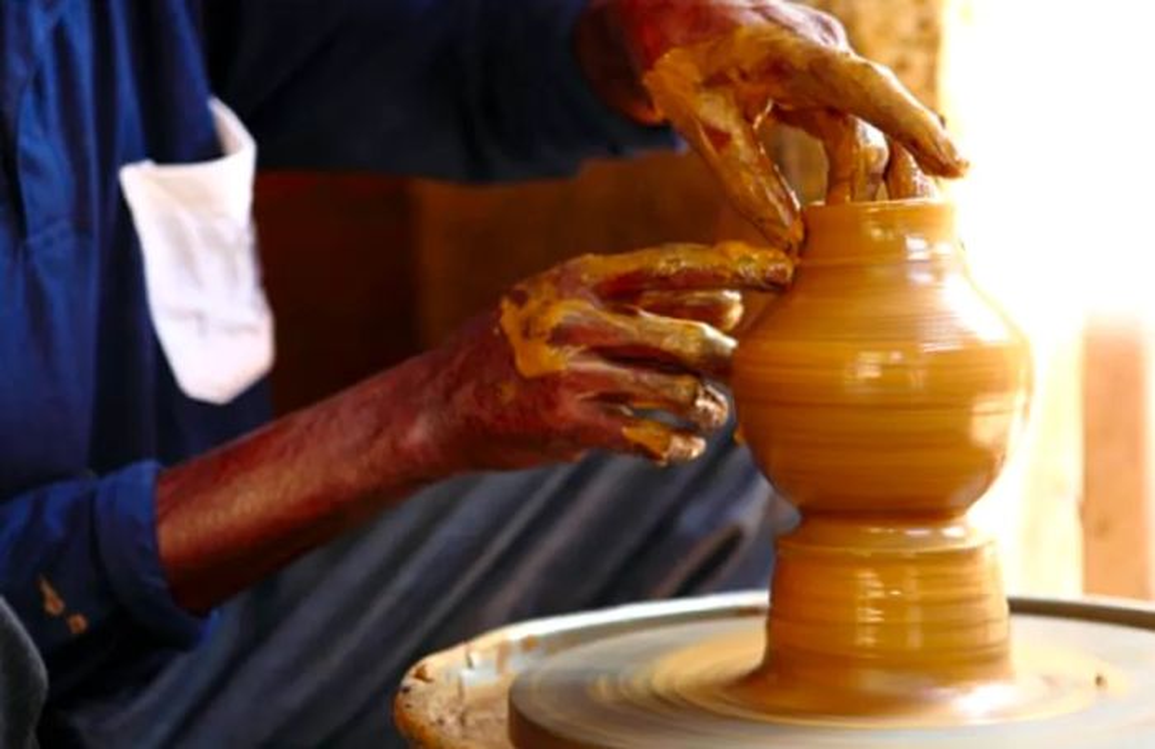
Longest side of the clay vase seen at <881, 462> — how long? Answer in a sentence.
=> Taking its longest dimension, the clay vase seen at <881, 462> measures about 1.2 feet.
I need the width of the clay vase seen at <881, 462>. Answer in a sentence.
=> The width of the clay vase seen at <881, 462> is 0.6 feet.
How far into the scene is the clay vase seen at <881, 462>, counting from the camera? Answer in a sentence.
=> From where the picture was taken, the clay vase seen at <881, 462> is about 7.2 feet away.
